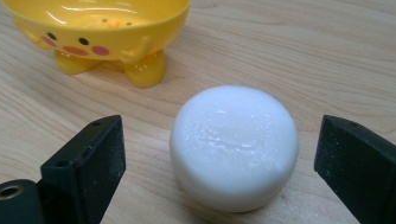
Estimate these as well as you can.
(1) Between the wooden table located at 363,44 and the white round puck located at 235,146, which is at greater depth? Reply in plain English.
Solution: In terms of distance to the camera, between the wooden table located at 363,44 and the white round puck located at 235,146 the larger belongs to the wooden table.
(2) Between pixel 47,76 and pixel 315,122, which is at greater depth? Reply in plain English.
Solution: In terms of distance to the camera, between pixel 47,76 and pixel 315,122 the larger belongs to pixel 47,76.
(3) Between pixel 391,222 and pixel 179,185, which is at greater depth? Reply in plain English.
Solution: In terms of distance to the camera, between pixel 391,222 and pixel 179,185 the larger belongs to pixel 179,185.
